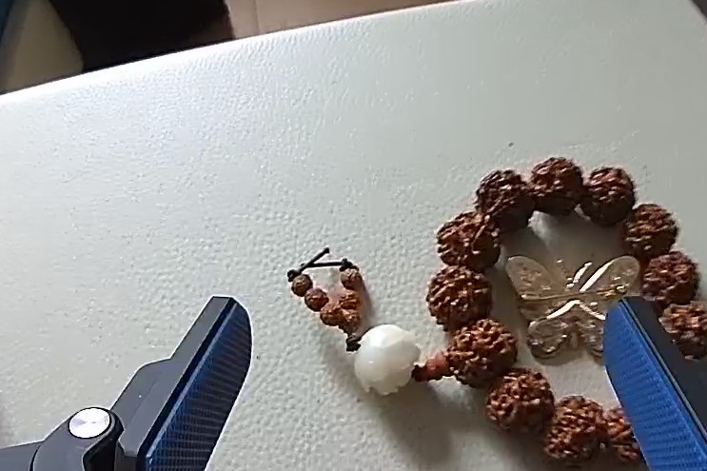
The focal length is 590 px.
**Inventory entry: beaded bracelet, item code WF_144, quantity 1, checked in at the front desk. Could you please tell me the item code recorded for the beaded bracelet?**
WF_144

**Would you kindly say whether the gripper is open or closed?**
Open

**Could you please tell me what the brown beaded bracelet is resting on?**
A white textured surface

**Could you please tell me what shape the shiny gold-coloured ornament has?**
A butterfly

